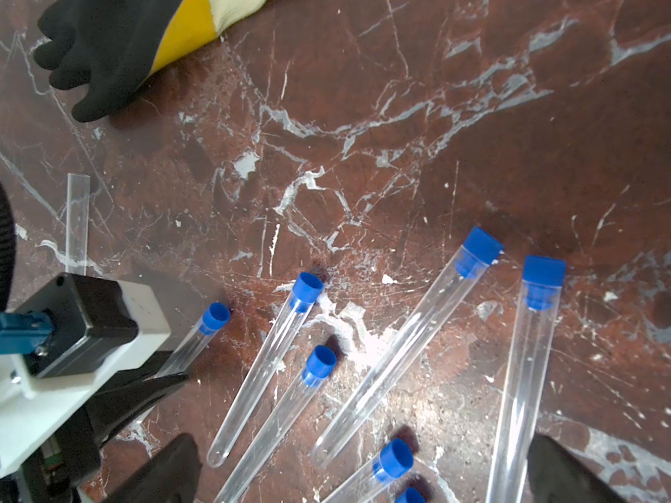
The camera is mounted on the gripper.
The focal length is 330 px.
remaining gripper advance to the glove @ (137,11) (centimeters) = 20.9
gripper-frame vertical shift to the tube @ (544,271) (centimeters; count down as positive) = -2.1
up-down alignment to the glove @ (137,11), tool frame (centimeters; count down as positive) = -12.6
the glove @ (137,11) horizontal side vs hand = left
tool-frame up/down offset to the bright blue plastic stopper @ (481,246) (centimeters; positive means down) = -2.6
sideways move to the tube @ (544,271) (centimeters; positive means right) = 7.5
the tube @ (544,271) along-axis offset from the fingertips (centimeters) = 5.9
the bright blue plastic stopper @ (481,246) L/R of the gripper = right
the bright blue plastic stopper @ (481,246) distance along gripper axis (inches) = 2.8
